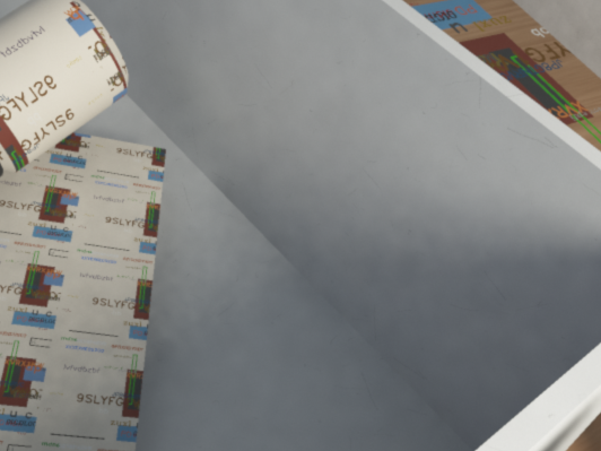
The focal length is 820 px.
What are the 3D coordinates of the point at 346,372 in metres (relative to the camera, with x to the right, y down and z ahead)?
(0.029, 0.093, 0.517)

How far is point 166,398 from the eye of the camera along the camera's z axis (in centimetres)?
48.1

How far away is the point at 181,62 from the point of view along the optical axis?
0.57 m

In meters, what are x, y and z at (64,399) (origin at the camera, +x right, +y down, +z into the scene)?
(-0.124, 0.092, 0.432)

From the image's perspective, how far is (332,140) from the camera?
48.1 cm

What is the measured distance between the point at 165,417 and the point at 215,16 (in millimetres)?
249

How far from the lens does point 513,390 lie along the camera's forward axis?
0.45 meters

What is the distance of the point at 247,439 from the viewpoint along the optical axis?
0.47m

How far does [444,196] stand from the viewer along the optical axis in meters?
0.43

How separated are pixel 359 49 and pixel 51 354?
9.20 inches

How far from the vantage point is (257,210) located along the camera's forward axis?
0.58 metres

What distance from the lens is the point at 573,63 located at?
822mm

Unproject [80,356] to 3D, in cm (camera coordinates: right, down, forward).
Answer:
(-12.1, 7.2, 45.1)

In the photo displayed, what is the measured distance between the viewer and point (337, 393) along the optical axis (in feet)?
1.66
